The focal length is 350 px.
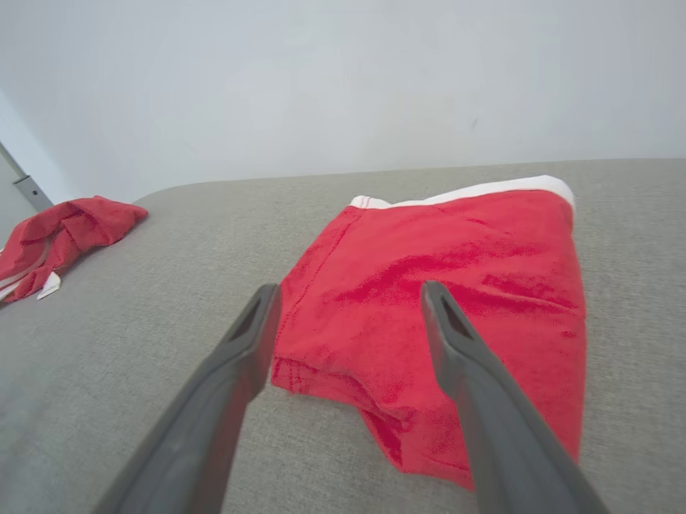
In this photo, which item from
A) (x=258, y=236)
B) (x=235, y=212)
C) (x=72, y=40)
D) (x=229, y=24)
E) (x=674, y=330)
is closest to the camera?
(x=674, y=330)

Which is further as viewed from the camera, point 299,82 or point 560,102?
point 299,82

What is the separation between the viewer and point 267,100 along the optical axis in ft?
2.07

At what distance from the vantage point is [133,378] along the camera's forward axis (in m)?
0.26

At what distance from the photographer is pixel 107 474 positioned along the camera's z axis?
0.669 feet

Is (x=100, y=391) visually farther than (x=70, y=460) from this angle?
Yes

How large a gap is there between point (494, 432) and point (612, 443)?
12.4 cm

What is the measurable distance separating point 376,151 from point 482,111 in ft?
0.59

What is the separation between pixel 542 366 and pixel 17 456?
35.3 cm

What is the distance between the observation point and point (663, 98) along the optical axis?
40.3 centimetres

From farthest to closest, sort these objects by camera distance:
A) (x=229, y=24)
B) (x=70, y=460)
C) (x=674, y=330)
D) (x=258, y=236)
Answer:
(x=229, y=24)
(x=258, y=236)
(x=70, y=460)
(x=674, y=330)

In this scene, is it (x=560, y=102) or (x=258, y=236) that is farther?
(x=560, y=102)

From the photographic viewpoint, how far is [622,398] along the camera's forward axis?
14.5 centimetres

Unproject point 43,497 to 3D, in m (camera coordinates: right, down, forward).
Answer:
(-0.191, 0.152, 0.209)

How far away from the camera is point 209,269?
1.096 ft

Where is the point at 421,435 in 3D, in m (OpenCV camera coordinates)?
(0.033, 0.075, 0.139)

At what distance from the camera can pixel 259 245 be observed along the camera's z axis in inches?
13.58

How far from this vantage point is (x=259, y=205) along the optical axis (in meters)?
0.43

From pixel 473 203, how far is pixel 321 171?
47.6cm

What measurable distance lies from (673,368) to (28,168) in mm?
1485

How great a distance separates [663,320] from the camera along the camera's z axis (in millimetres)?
166

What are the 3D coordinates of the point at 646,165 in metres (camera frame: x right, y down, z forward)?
(0.267, -0.081, 0.289)

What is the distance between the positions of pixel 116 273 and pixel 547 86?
0.57 meters
